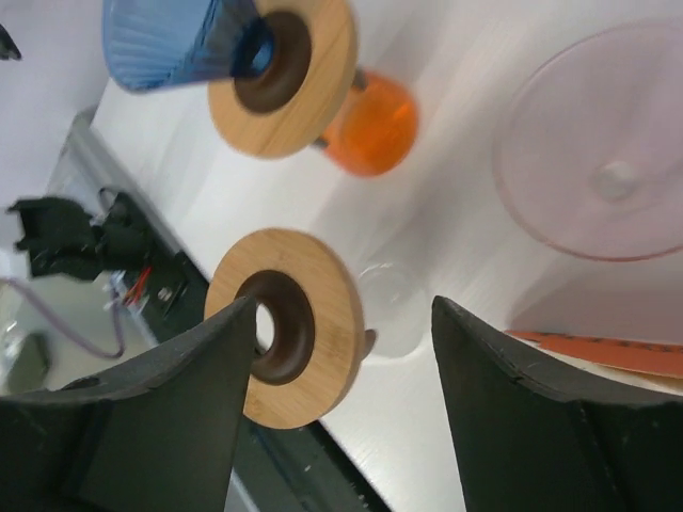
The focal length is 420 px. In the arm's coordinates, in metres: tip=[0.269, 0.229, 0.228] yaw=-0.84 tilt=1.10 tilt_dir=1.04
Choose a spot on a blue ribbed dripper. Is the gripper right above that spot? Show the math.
Blue ribbed dripper: at (162, 43)
Going straight down, the gripper lands at: (483, 307)
Offset right in the image ≈ -0.127 m
Offset up in the image ≈ 0.153 m
Image right, in the arm's axes = (cos(yaw), sin(yaw)) = (cos(-0.84), sin(-0.84)) = (0.667, -0.745)
Image up, in the arm's axes = (-sin(yaw), cos(yaw)) = (0.745, 0.667)
Move = offset right × image right + offset up × image up = -0.127 × (0.667, -0.745) + 0.153 × (0.745, 0.667) = (0.029, 0.197) m
Target = tip + move = (0.269, 0.229) + (0.029, 0.197) = (0.298, 0.426) m
Distance to move = √(0.029² + 0.197²) = 0.199 m
Lined up (within 0.02 m)? 0.199 ≥ 0.02, so no
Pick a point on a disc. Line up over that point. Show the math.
Disc: at (589, 155)
Going straight down, the gripper lands at: (483, 307)
Offset right in the image ≈ 0.080 m
Offset up in the image ≈ 0.104 m
Image right, in the arm's axes = (cos(yaw), sin(yaw)) = (cos(-0.84), sin(-0.84)) = (0.667, -0.745)
Image up, in the arm's axes = (-sin(yaw), cos(yaw)) = (0.745, 0.667)
Move = offset right × image right + offset up × image up = 0.080 × (0.667, -0.745) + 0.104 × (0.745, 0.667) = (0.131, 0.010) m
Target = tip + move = (0.269, 0.229) + (0.131, 0.010) = (0.400, 0.239) m
Distance to move = √(0.131² + 0.010²) = 0.131 m
Lined up before moving (within 0.02 m)? 0.131 ≥ 0.02, so no
